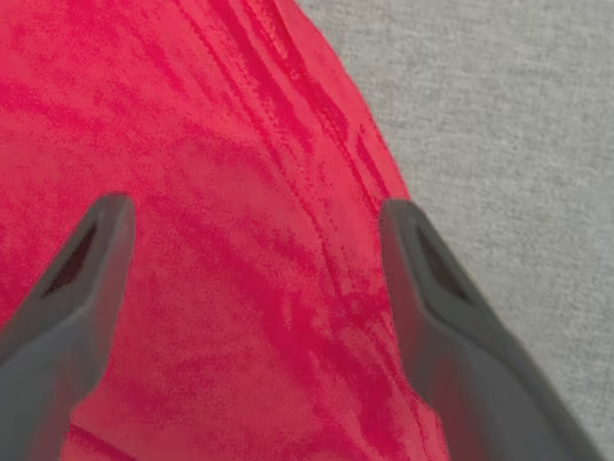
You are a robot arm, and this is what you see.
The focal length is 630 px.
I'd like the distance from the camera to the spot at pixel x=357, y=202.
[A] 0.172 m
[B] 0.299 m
A
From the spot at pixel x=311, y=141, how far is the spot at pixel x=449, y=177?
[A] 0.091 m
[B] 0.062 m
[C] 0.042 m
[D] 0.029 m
C
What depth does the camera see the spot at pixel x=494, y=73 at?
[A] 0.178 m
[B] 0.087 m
A
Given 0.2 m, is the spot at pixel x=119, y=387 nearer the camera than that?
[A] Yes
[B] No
A
